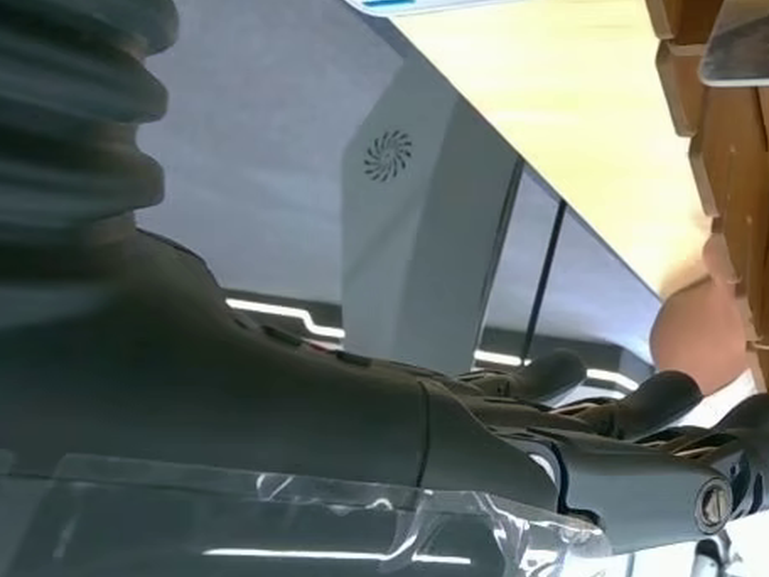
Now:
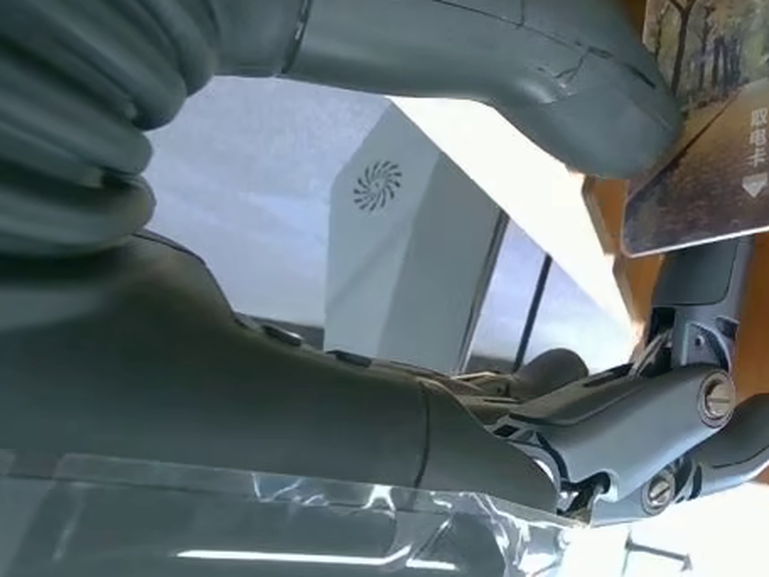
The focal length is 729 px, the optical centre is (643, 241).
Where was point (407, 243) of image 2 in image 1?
[425, 215]
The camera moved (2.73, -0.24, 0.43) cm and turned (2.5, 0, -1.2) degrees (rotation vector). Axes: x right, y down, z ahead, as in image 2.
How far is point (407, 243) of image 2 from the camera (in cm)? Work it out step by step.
In image 1: (425, 215)
Lens distortion: small
Corrected for the turn = (425, 215) rotated by (-2.5, 0, 1.2) degrees = (425, 242)
Disparity in x = 425 - 407 = 18 px
Pixels from centre = 425 - 643 = -218 px
Depth = (focal length * move right - pixels from centre * move ahead) / disparity = (729 * 2.73 - (-218) * 0.43) / 18 = (1990.17 - (-93.74)) / 18 = 2083.91 / 18 = 115.8 cm
